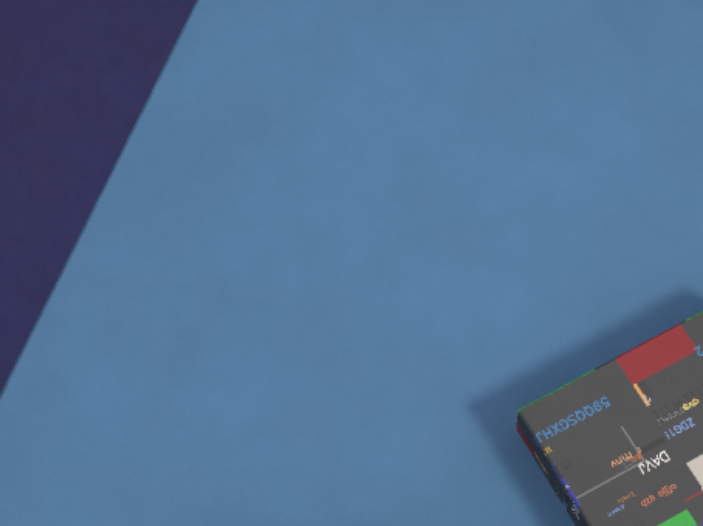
[request] Can you tell if the spot at x=486, y=222 is more than 400 mm away from the camera?
[reply] yes
[request] Please give distance of the spot at x=87, y=279 from the spot at x=302, y=430. I need it in mm.
[reply] about 111 mm
[request] Determine whether the spot at x=593, y=455 is located at a distance greater than 300 mm from the camera.
[reply] yes
